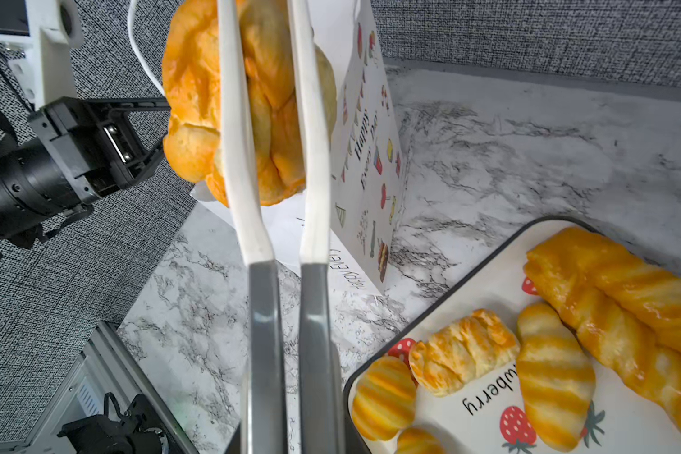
In reality, the knotted pastry near (382, 406) is 2.6 inches wide.
